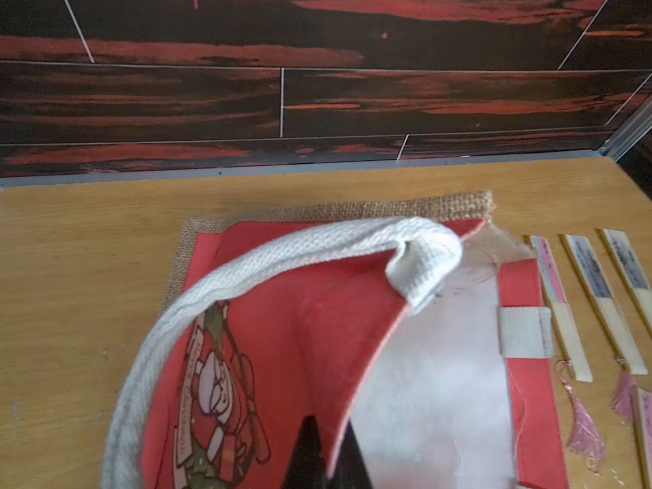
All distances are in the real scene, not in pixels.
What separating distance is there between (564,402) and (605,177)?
47.5 cm

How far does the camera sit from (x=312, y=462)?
0.072 m

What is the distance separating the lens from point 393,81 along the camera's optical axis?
1.567 feet

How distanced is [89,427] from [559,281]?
61.3 cm

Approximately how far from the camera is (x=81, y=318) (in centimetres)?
36.9

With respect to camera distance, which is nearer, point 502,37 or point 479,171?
point 502,37

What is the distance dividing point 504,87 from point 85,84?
1.971ft

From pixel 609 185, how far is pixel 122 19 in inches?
32.49

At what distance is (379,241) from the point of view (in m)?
0.112

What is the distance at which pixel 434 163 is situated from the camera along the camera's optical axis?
24.09 inches

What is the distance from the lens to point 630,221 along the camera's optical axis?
1.921 ft

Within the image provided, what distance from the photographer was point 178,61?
398 mm

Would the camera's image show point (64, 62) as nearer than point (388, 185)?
Yes

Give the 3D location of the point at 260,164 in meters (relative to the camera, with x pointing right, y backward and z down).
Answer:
(-0.110, -0.549, -0.126)

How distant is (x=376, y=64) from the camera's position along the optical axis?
453 millimetres

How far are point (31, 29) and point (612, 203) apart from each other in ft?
2.923

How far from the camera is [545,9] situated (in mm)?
443

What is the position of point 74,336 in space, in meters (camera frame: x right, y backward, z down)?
(-0.282, -0.358, 0.097)

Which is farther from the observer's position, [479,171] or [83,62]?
[479,171]

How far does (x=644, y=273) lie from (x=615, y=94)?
30.7cm

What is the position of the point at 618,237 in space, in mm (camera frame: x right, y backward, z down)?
(494, -556, -11)

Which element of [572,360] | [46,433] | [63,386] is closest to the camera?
[46,433]

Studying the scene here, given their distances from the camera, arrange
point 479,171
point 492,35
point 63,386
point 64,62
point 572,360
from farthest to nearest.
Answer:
1. point 479,171
2. point 492,35
3. point 572,360
4. point 64,62
5. point 63,386
